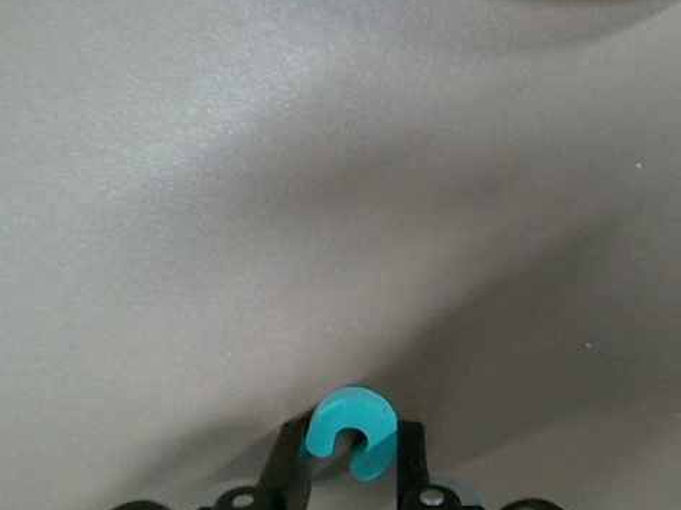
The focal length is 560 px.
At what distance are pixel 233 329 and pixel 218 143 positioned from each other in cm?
5.0

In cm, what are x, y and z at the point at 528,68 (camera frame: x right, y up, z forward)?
(4.9, 4.8, 14.0)

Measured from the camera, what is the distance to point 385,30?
0.457 feet

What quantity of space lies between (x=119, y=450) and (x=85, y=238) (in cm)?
6.0

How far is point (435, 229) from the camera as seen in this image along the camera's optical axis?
149 millimetres

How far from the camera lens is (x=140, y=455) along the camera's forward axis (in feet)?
0.533

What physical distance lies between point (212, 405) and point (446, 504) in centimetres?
7.3

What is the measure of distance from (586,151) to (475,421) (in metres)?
0.081

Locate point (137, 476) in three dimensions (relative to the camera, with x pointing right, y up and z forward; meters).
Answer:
(-0.057, -0.063, 0.164)

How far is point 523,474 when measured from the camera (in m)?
0.162

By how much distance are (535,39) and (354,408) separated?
0.108m

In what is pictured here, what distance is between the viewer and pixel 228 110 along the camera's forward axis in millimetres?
144

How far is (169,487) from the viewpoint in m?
0.164

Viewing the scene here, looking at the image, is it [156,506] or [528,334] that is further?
[528,334]

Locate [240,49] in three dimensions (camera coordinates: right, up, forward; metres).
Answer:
(-0.025, 0.052, 0.141)

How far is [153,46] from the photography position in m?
0.142

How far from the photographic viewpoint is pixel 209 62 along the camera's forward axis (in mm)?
142

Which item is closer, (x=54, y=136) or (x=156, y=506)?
(x=156, y=506)

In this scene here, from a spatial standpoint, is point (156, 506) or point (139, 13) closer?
point (156, 506)

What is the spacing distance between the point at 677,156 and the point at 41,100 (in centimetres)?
16.6

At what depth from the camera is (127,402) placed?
16.0 centimetres
